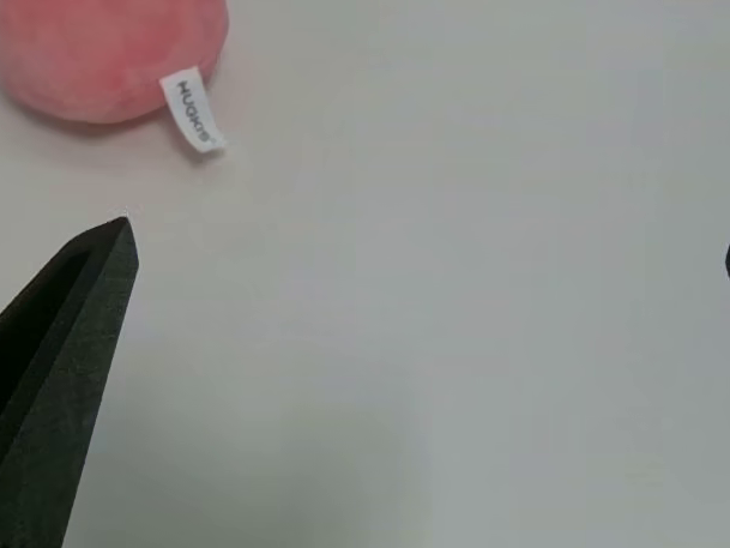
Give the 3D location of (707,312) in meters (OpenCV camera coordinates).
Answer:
(0.170, 0.019, 0.386)

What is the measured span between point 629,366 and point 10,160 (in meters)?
0.32

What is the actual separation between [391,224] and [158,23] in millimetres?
148

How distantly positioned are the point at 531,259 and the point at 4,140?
27.9cm

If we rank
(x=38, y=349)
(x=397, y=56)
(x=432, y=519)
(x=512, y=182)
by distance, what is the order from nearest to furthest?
(x=38, y=349) < (x=432, y=519) < (x=512, y=182) < (x=397, y=56)

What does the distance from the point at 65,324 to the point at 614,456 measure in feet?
0.96

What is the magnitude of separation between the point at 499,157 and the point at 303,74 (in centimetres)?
12.4

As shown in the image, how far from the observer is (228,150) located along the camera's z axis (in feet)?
1.36

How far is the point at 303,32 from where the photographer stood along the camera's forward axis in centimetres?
47.4

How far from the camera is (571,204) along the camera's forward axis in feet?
1.37

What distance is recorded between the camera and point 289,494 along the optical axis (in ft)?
1.03

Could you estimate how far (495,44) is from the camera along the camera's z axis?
1.593 ft

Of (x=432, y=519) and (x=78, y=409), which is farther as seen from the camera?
(x=432, y=519)

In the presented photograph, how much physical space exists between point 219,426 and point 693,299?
24.0cm

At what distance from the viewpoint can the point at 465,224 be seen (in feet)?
1.32

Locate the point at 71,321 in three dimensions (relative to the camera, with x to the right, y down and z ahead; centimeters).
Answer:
(-3.6, 0.6, 9.4)

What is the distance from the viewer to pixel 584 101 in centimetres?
46.4

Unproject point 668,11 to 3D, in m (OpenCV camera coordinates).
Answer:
(0.203, -0.176, 0.521)

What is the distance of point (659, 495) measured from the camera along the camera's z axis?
12.93 inches

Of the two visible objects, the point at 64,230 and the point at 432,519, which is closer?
the point at 432,519

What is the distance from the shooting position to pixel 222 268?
0.37 m

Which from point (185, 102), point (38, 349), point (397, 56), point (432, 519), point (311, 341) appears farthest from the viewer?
point (397, 56)
